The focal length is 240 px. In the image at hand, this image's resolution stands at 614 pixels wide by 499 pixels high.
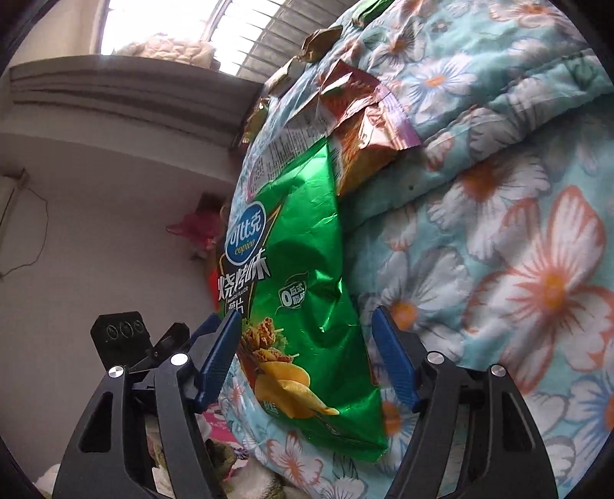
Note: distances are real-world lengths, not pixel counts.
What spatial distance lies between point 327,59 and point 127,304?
5.518 feet

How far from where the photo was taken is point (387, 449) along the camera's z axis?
81 mm

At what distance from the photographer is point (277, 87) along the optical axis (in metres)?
0.336

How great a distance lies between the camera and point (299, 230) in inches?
5.62

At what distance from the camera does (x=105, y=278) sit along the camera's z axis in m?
1.175

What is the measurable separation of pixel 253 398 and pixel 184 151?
1.389m

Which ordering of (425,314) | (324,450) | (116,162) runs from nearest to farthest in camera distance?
1. (425,314)
2. (324,450)
3. (116,162)

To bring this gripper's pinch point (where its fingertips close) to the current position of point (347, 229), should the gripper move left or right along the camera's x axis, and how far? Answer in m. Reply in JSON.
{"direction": "right", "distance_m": 0.026}

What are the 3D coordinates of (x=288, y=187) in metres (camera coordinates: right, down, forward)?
(-0.011, -0.047, 0.164)

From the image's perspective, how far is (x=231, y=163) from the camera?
1338mm

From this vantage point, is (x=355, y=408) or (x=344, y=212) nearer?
(x=355, y=408)

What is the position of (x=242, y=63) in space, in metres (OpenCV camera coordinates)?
(-0.601, -1.861, 1.699)

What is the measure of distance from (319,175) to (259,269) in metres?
0.073

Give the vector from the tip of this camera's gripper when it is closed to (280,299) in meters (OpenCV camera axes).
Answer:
(-0.015, -0.009, 0.011)

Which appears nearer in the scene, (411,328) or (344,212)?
(411,328)

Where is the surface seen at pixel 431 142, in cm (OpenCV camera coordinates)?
(6.2, -5.4, 9.4)

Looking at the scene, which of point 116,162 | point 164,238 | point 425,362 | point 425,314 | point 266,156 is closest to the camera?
point 425,362

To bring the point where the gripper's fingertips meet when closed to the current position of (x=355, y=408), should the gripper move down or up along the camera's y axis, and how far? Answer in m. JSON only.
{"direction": "down", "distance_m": 0.039}

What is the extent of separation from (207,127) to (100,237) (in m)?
1.067

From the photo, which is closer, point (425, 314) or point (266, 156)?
point (425, 314)

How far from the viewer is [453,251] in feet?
0.280

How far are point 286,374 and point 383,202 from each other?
10.8cm

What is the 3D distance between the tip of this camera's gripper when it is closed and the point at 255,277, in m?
0.049

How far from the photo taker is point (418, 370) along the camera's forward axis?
6.7 centimetres

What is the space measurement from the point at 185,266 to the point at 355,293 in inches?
66.69

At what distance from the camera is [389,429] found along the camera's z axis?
0.086m

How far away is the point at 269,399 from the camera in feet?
0.504
